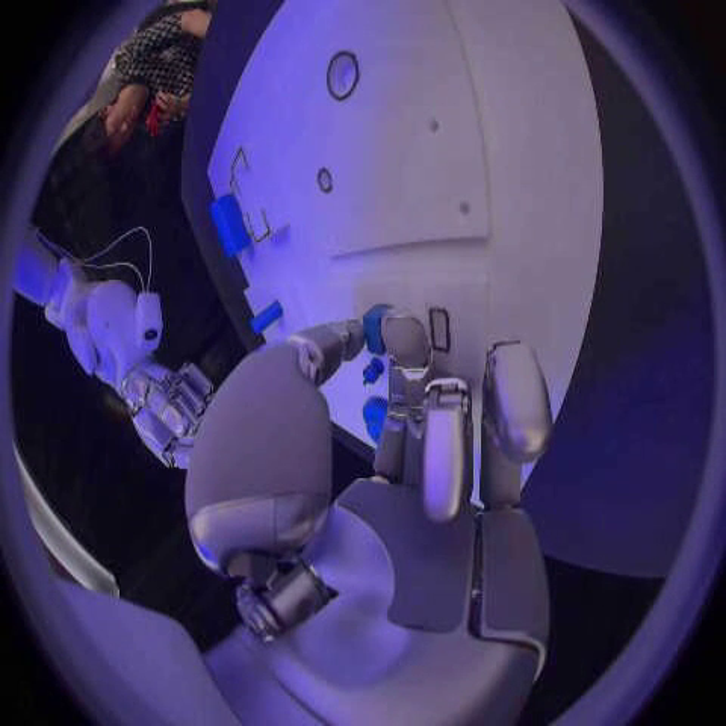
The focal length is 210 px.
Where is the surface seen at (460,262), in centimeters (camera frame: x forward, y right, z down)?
(9.1, 4.6, -4.1)

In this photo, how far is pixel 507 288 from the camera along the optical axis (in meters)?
0.08

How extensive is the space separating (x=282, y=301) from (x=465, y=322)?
7.64 inches

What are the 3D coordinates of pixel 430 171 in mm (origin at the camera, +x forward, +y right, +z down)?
(74, 28, -70)

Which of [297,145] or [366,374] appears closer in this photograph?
[297,145]

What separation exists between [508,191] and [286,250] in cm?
17.4

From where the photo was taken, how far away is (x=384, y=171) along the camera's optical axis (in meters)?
0.09

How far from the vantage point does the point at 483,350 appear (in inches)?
4.12

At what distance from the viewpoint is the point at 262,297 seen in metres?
0.25

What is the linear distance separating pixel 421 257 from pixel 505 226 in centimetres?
4.6

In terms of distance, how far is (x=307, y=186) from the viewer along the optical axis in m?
0.12

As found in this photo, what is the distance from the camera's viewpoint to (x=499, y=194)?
6.6 centimetres

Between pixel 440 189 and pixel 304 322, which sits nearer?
pixel 440 189

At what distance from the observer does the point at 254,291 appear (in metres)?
0.26

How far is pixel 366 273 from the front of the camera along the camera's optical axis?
13.0 cm

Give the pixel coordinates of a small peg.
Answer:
[374, 324]

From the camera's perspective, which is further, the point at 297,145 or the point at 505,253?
the point at 297,145

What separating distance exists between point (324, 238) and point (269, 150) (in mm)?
81
